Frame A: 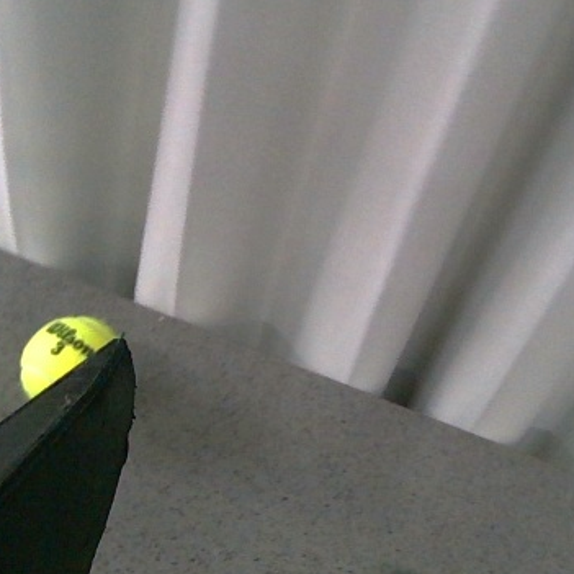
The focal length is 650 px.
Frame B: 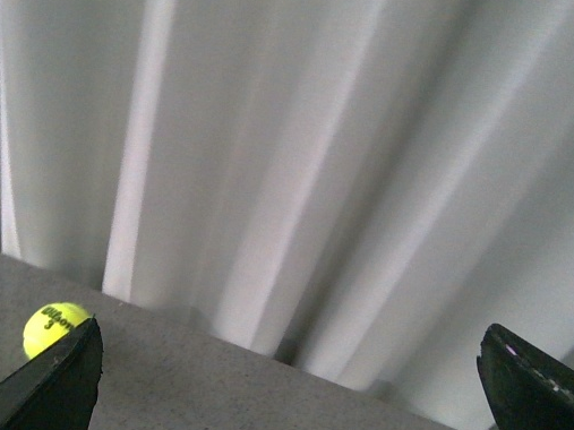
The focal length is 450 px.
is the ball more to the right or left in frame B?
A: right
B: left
B
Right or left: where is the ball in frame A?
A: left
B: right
A
